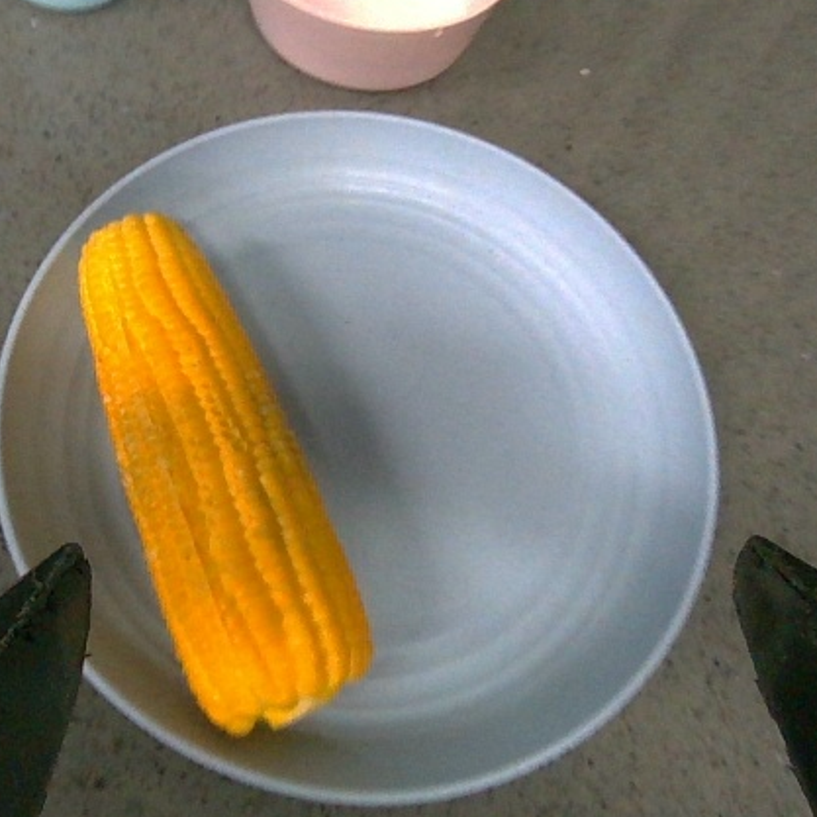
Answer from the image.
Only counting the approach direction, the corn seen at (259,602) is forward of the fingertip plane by 65 mm.
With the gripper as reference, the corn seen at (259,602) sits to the left.
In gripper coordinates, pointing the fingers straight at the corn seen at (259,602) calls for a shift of 29 mm to the left and 74 mm down.
